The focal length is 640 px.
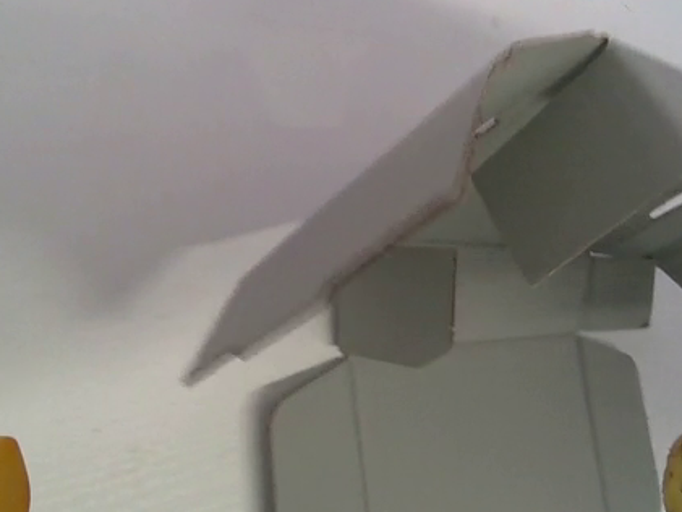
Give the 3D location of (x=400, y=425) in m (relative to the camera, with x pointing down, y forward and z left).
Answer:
(0.059, 0.226, -0.021)

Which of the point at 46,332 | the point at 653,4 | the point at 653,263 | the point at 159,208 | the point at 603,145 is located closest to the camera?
the point at 603,145

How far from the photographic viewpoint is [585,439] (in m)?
0.289

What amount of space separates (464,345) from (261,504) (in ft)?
0.340

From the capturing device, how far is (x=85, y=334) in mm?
166

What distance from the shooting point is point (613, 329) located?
322 millimetres

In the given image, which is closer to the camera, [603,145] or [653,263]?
[603,145]

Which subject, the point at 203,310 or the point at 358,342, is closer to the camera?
the point at 203,310

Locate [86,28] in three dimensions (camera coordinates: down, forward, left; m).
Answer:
(-0.066, 0.181, 0.074)

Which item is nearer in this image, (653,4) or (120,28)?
(120,28)

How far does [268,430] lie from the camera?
19.4cm

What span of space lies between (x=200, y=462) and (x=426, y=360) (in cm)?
9.4

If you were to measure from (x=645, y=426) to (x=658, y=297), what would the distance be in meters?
0.075

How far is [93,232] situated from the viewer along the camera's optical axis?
0.172 m

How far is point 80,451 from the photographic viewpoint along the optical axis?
161 mm

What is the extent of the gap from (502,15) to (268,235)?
190 millimetres

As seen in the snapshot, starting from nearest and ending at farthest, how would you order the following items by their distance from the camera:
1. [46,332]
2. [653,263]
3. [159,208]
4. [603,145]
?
[603,145] < [46,332] < [159,208] < [653,263]

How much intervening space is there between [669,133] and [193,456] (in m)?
0.144

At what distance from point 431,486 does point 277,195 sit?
0.382ft

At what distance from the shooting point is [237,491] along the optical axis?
0.184 meters

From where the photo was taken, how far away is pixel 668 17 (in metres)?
0.448

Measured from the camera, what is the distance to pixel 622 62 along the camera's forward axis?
13.5cm

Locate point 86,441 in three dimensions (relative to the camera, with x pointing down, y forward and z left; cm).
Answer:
(4.7, 16.2, 6.5)
